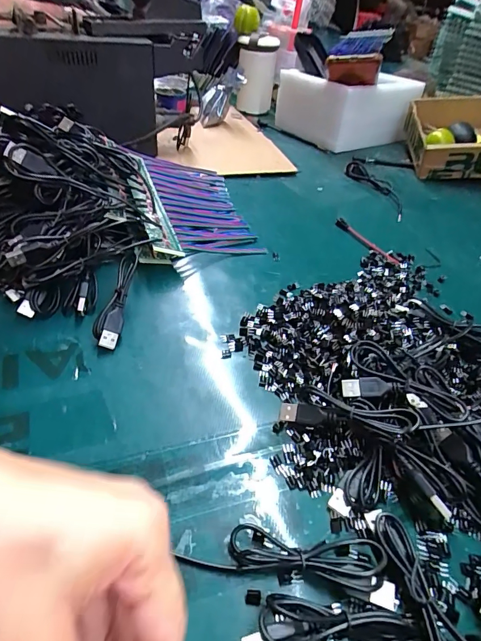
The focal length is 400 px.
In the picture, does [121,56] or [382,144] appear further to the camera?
[382,144]

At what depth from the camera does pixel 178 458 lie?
251mm

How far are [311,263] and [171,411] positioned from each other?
22.6cm

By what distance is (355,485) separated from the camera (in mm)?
239

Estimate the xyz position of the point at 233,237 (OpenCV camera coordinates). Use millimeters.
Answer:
(-8, -90, 433)

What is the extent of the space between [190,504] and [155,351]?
12.2 cm

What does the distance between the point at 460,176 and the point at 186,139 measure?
1.351 ft

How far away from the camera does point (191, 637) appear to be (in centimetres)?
19.0

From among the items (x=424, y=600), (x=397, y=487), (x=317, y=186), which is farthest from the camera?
(x=317, y=186)

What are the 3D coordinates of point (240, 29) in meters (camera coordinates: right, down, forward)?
(-0.001, -0.543, 0.742)

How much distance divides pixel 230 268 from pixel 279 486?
0.217 m

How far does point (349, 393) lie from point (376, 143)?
56.8 centimetres

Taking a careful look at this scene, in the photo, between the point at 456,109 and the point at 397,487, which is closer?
the point at 397,487

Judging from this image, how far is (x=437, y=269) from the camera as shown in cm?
42.6

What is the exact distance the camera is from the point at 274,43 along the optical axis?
72.6 cm

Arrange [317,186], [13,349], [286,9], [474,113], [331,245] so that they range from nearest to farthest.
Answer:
[13,349] → [331,245] → [317,186] → [474,113] → [286,9]

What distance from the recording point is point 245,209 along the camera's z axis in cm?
48.9

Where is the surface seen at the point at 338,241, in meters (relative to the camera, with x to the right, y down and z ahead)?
(0.111, -0.089, 0.448)

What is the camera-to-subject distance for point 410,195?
1.916ft

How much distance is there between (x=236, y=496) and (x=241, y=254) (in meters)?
0.249

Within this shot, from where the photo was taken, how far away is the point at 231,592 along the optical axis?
0.671ft

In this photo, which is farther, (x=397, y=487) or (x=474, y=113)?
(x=474, y=113)

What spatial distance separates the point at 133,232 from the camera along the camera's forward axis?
40.1cm
